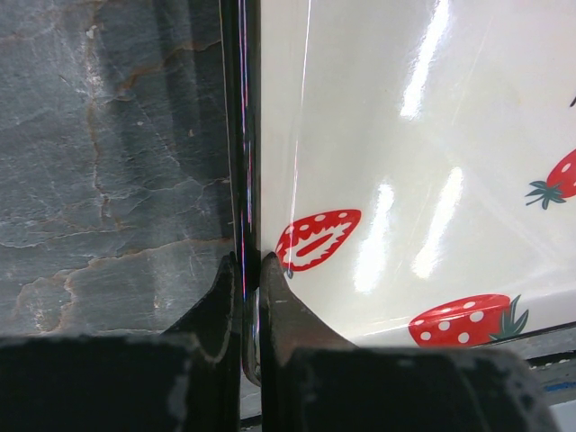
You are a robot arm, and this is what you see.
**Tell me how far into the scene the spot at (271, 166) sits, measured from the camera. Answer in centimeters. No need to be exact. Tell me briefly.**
In this image, the depth of the spot at (271, 166) is roughly 13 cm.

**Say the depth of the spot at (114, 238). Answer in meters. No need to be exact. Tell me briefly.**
Seen from the camera, the spot at (114, 238) lies at a depth of 0.14 m.

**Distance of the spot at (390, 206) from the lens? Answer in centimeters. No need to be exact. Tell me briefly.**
The distance between the lens and the spot at (390, 206) is 16 cm.

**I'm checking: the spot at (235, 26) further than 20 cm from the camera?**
No

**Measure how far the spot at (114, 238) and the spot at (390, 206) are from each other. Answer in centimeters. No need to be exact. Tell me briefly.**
Measured in 3D, the distance from the spot at (114, 238) to the spot at (390, 206) is 11 cm.

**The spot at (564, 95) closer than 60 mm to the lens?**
No

